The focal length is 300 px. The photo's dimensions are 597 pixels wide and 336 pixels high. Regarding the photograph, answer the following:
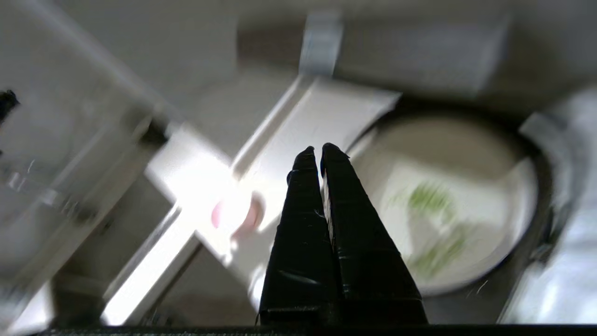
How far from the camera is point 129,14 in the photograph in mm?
552

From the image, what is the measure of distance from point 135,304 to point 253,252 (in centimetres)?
37.5

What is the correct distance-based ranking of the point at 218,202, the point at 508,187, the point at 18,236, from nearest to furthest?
the point at 508,187, the point at 218,202, the point at 18,236

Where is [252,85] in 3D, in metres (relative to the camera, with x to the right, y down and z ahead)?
(-0.120, -0.214, 0.768)

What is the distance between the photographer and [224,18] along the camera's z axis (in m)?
0.660

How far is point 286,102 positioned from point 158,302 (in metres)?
0.624

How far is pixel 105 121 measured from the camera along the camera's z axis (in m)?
1.117

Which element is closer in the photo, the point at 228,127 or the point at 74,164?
the point at 228,127

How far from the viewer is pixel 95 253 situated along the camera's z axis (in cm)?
116.8

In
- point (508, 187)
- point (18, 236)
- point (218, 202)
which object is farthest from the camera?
point (18, 236)

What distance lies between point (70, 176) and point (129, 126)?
0.268 metres

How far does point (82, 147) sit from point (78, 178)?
115 mm

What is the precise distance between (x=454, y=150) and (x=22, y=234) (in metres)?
1.328

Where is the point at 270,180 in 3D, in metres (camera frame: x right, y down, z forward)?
(-0.069, 0.024, 0.711)

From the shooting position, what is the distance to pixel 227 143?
0.783m

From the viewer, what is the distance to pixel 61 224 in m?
1.087

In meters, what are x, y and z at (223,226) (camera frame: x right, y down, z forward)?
(-0.180, 0.132, 0.714)

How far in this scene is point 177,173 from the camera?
0.933m

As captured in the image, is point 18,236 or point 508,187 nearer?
point 508,187

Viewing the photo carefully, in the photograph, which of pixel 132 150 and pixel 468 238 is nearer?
pixel 468 238

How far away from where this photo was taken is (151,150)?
3.678 ft

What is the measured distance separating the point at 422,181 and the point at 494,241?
0.126 meters

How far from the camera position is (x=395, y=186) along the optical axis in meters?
0.465
